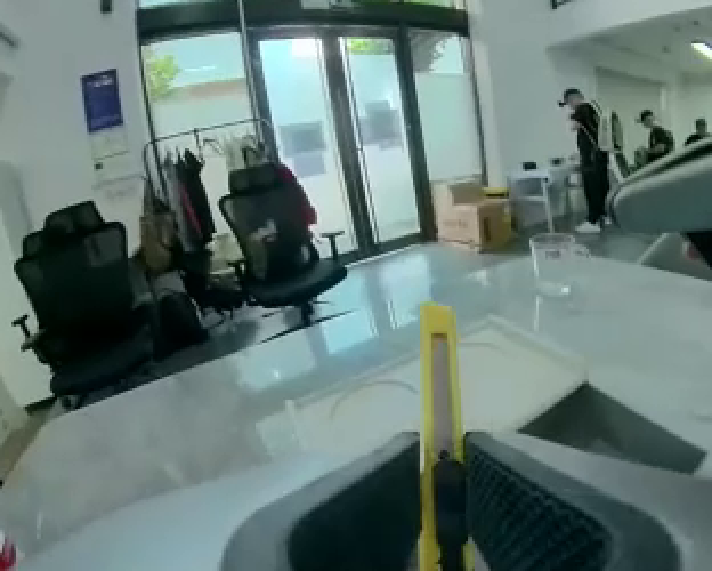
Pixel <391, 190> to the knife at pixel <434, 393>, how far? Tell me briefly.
Straight line: 11.9 ft.
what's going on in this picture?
a gripper is holding a yellow and black utility knife over a shiny table, in a bright room with office chairs, a clothes rack, glass doors and a few people in the background.
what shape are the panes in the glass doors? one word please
rectangular
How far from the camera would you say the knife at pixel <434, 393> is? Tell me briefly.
0.4 ft from the camera.
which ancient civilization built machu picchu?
the inca built machu picchu.
